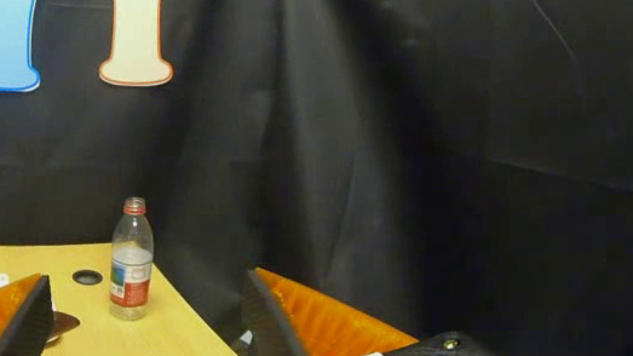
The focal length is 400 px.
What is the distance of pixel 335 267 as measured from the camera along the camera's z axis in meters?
0.766

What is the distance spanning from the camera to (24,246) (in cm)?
60.1

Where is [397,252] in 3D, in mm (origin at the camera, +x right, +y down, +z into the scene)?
(168, 163, 739)

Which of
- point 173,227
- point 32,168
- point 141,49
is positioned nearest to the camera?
point 32,168

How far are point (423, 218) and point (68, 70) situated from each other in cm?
78.4

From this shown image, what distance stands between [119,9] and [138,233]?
22.52 inches

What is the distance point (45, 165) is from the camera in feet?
2.130

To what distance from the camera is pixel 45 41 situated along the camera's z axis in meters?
0.591

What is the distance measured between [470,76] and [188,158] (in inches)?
24.88

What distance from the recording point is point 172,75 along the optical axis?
79.9 cm

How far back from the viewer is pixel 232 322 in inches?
34.51

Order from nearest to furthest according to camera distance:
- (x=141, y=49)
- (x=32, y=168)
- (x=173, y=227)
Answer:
(x=32, y=168) < (x=141, y=49) < (x=173, y=227)

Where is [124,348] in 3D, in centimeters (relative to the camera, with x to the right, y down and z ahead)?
(-22.3, 27.2, 43.3)

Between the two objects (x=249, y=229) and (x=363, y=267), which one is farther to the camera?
(x=249, y=229)

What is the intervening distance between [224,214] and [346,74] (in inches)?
17.09

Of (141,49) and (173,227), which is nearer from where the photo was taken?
(141,49)

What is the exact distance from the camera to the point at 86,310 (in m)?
0.485

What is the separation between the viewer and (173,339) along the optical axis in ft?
1.592

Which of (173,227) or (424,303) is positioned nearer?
(424,303)

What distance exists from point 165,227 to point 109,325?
0.402 m

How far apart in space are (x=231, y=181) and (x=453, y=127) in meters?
0.490

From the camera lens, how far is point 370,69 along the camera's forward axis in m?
0.763

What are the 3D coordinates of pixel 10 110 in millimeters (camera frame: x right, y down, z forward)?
(-591, -138, 574)
